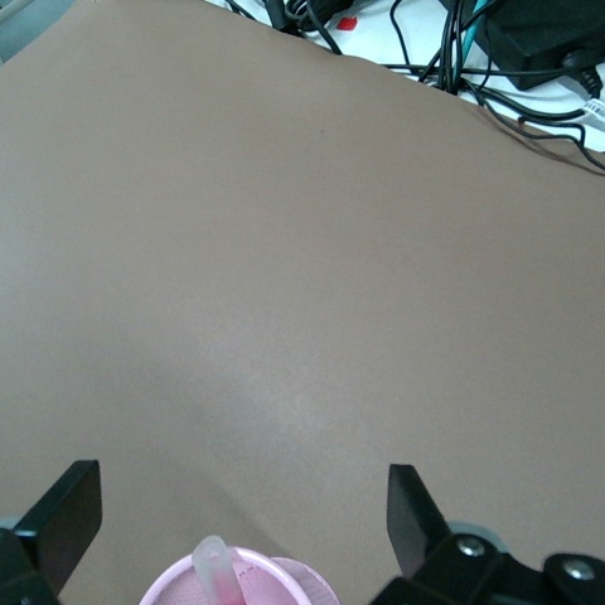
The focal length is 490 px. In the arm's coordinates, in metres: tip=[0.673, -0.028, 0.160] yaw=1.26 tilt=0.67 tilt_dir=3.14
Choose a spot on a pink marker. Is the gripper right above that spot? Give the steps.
Pink marker: at (216, 570)
Going straight down, the gripper lands at: (323, 541)
Gap right in the picture ≈ -0.030 m
Gap up in the picture ≈ -0.020 m
Picture right, in the arm's axes = (cos(yaw), sin(yaw)) = (cos(1.26), sin(1.26)) = (0.306, 0.952)
Picture up, in the arm's axes = (-sin(yaw), cos(yaw)) = (-0.952, 0.306)
Move = gap right × picture right + gap up × picture up = -0.030 × (0.306, 0.952) + (-0.020) × (-0.952, 0.306) = (0.010, -0.035) m
Target = tip + move = (0.673, -0.028) + (0.010, -0.035) = (0.683, -0.063) m
Distance to move = √(0.010² + (-0.035)²) = 0.036 m
Lined up (within 0.02 m)? 0.036 ≥ 0.02, so no
